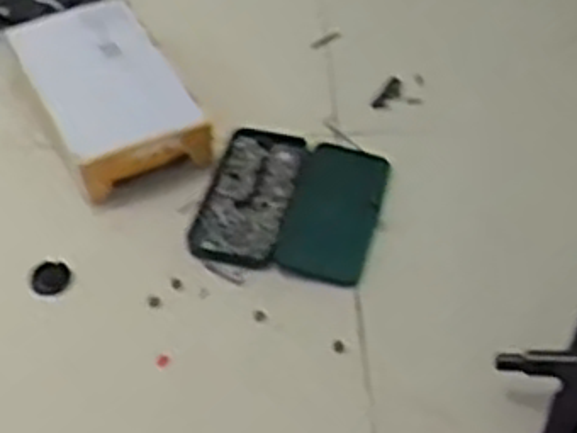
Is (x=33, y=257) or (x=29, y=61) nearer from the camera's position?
(x=33, y=257)

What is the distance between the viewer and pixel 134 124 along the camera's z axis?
1670 millimetres

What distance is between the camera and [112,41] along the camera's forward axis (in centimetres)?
164.4

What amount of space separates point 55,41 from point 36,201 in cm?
28.2

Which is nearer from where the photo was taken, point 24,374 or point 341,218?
point 24,374

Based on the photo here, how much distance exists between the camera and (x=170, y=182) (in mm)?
1558

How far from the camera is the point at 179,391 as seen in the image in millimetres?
1335

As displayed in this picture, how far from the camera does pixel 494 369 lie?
4.205 ft

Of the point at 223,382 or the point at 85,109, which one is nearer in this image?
the point at 223,382

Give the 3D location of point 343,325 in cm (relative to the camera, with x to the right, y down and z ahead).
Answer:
(7.0, 13.8, 138.0)

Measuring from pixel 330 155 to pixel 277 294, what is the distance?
26.6cm

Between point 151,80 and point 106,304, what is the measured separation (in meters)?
0.386

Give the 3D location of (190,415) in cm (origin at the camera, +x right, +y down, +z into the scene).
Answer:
(-11.8, 24.0, 131.0)

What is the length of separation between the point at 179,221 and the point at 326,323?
0.853 ft

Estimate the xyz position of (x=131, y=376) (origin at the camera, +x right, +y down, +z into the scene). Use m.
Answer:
(-0.195, 0.198, 1.346)

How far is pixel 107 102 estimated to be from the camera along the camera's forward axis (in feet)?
5.488

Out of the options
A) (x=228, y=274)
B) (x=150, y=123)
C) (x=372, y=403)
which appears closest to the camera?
(x=372, y=403)

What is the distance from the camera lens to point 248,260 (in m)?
1.453

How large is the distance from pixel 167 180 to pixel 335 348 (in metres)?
0.377

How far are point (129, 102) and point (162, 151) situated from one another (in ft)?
0.490

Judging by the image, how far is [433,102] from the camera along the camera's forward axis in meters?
1.717

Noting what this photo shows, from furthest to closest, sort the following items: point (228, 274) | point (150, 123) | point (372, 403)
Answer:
1. point (150, 123)
2. point (228, 274)
3. point (372, 403)

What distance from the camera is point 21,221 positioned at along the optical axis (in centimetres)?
151.5
